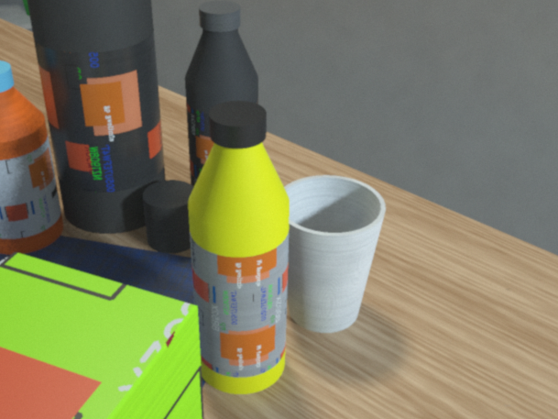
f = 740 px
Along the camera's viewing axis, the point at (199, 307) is forty-four centimetres out.
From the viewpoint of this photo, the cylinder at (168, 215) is fifty-six centimetres away.
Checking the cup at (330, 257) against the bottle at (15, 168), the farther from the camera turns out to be the bottle.
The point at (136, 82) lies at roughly fifty-four centimetres from the camera.
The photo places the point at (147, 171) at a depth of fifty-nine centimetres.
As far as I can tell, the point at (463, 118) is seventy-nine centimetres from the camera.
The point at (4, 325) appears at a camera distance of twenty-three centimetres.
